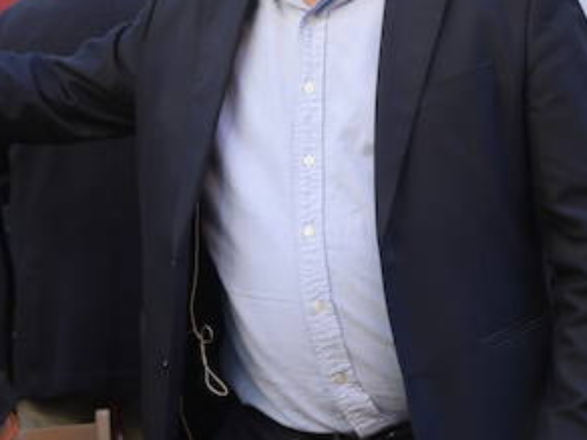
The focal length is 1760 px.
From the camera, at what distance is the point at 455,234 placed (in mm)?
2916

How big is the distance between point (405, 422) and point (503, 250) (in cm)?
34

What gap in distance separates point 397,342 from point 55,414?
2318 mm

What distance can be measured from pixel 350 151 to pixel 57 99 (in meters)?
0.65

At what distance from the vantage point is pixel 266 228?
3.04 metres

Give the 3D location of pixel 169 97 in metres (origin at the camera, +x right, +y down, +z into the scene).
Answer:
(-0.22, -0.22, 3.12)

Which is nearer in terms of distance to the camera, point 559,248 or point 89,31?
point 559,248

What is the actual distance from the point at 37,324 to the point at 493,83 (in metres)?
2.30

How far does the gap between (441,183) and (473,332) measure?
25 cm

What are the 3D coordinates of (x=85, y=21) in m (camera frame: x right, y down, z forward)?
(-0.59, -0.56, 4.93)

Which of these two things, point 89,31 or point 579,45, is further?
point 89,31

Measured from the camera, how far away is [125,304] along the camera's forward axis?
494 cm

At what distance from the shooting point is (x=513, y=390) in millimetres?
2997

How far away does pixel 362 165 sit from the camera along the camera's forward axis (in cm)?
299

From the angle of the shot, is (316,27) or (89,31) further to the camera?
(89,31)

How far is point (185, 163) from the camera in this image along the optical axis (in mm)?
3045

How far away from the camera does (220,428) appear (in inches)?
129

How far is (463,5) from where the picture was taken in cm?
300

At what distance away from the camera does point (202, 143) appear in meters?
3.03

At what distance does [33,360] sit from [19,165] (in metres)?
0.55

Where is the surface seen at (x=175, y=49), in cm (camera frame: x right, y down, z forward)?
(-21, -31, 317)
